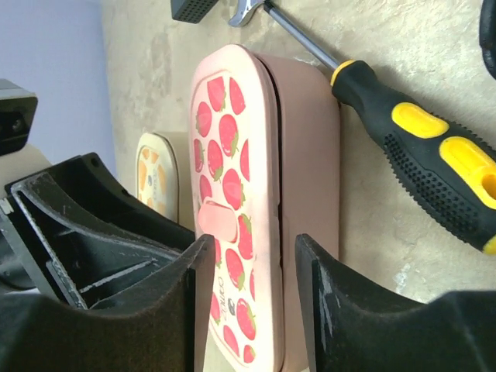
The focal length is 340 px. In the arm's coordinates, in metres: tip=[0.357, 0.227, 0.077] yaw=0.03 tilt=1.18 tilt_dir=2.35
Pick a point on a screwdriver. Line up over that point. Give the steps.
Screwdriver: at (457, 177)
Going straight down, the gripper lands at: (284, 245)
Error right in the image ~ 0.068 m
Error up in the image ~ 0.033 m
Image right, in the arm's axes = (cos(yaw), sin(yaw)) = (cos(0.03), sin(0.03)) = (1.000, 0.030)
Image up, in the arm's axes = (-sin(yaw), cos(yaw)) = (-0.030, 1.000)
Move = error right * image right + error up * image up = 0.068 * (1.000, 0.030) + 0.033 * (-0.030, 1.000) = (0.067, 0.035) m
New position = tip + move = (0.357, 0.227) + (0.067, 0.035) = (0.424, 0.262) m
Distance to move = sqrt(0.067**2 + 0.035**2) = 0.076 m
Lined up already (within 0.02 m)? 0.076 >= 0.02, so no
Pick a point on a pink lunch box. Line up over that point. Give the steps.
Pink lunch box: at (263, 116)
Going straight down, the gripper lands at: (284, 245)
Error right in the image ~ -0.002 m
Error up in the image ~ 0.058 m
Image right, in the arm's axes = (cos(yaw), sin(yaw)) = (cos(0.03), sin(0.03)) = (1.000, 0.030)
Image up, in the arm's axes = (-sin(yaw), cos(yaw)) = (-0.030, 1.000)
Move = error right * image right + error up * image up = -0.002 * (1.000, 0.030) + 0.058 * (-0.030, 1.000) = (-0.004, 0.058) m
New position = tip + move = (0.357, 0.227) + (-0.004, 0.058) = (0.353, 0.285) m
Distance to move = sqrt((-0.004)**2 + 0.058**2) = 0.058 m
Lined up already (within 0.02 m)? 0.058 >= 0.02, so no
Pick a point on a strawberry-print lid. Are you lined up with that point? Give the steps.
Strawberry-print lid: at (233, 132)
Going straight down, the gripper lands at: (284, 245)
Error right in the image ~ -0.028 m
Error up in the image ~ 0.054 m
Image right, in the arm's axes = (cos(yaw), sin(yaw)) = (cos(0.03), sin(0.03)) = (1.000, 0.030)
Image up, in the arm's axes = (-sin(yaw), cos(yaw)) = (-0.030, 1.000)
Move = error right * image right + error up * image up = -0.028 * (1.000, 0.030) + 0.054 * (-0.030, 1.000) = (-0.030, 0.053) m
New position = tip + move = (0.357, 0.227) + (-0.030, 0.053) = (0.327, 0.280) m
Distance to move = sqrt((-0.030)**2 + 0.053**2) = 0.061 m
Lined up (within 0.02 m)? 0.061 >= 0.02, so no
